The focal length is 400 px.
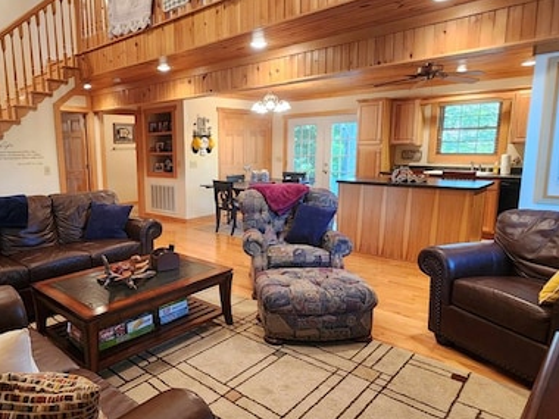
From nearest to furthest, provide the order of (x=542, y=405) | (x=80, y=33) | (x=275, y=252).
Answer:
(x=542, y=405), (x=275, y=252), (x=80, y=33)

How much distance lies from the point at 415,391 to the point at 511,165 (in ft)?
17.3

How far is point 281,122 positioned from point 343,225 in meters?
4.01

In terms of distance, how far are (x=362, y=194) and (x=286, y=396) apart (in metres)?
3.35

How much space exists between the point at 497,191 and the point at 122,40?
541 centimetres

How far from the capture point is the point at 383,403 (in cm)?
221

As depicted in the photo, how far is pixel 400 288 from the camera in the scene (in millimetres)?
3995

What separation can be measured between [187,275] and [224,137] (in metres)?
5.28

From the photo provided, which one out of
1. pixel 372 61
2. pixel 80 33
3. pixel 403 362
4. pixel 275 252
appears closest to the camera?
pixel 403 362

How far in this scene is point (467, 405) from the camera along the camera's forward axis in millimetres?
2264

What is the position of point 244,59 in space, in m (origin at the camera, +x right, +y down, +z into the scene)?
(-0.42, -1.70, 4.59)

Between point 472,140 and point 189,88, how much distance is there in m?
4.59

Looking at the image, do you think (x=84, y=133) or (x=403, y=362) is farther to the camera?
(x=84, y=133)

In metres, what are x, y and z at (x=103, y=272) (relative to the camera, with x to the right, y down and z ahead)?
(-1.22, 0.44, 2.63)

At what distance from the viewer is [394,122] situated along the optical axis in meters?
7.38

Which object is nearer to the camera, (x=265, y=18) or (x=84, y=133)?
(x=265, y=18)

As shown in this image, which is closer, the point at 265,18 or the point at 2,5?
the point at 265,18

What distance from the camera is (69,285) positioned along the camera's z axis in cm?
239

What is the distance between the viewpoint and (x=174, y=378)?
226 cm

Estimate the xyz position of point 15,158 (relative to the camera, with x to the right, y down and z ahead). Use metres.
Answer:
(-3.62, -0.71, 4.99)

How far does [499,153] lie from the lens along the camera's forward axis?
22.6ft

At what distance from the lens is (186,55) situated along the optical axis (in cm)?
410

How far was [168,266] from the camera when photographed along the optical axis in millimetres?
2750
